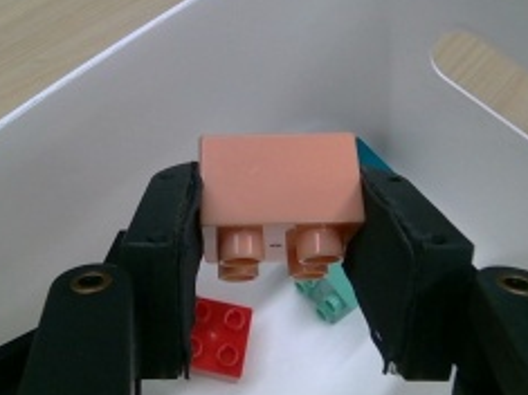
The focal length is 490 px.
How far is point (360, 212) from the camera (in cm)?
8.4
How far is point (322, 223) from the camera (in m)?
0.084
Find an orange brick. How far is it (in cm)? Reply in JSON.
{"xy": [277, 191], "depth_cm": 8.5}
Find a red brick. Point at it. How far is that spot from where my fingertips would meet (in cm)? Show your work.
Where the fingertips would meet: at (277, 214), depth ~ 11.4 cm
Red brick: at (223, 337), depth ~ 22.0 cm
Ahead = object depth - fingertip depth = 22.0 - 11.4 = 10.6 cm
Right of the fingertips ~ -1.5 cm
Down from the fingertips ~ 6.3 cm
Straight-line distance = sqrt(ahead**2 + right**2 + down**2) = sqrt(10.6**2 + (-1.5)**2 + 6.3**2) = 12.4 cm
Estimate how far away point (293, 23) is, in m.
0.197
